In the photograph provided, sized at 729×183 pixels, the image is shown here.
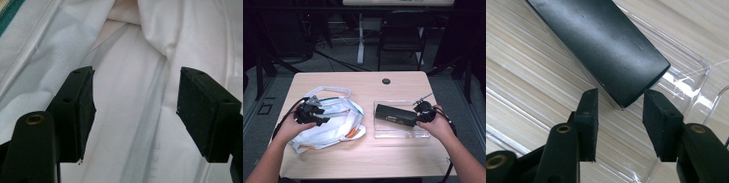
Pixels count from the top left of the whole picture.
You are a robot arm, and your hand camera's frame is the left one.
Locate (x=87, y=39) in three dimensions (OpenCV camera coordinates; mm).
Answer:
(-33, -49, 204)

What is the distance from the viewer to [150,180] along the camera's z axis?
165mm

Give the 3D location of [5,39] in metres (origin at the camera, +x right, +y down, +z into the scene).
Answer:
(-0.086, -0.038, 0.156)

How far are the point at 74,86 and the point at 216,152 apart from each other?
0.06 meters

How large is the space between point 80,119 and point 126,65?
0.479ft

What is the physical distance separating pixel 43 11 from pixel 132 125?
127mm

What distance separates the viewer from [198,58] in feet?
0.62

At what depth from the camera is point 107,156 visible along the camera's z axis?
20.0 centimetres

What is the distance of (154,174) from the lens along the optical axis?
167 millimetres

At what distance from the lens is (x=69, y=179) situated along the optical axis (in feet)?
0.65

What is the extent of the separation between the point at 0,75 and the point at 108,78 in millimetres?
99

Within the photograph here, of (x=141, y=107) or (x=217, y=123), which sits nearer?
(x=217, y=123)

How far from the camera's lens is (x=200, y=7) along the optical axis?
0.19 metres

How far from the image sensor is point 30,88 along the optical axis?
18.4 centimetres

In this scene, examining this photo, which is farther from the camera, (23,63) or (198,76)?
(23,63)

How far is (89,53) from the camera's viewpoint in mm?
231

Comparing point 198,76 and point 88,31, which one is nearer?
point 198,76
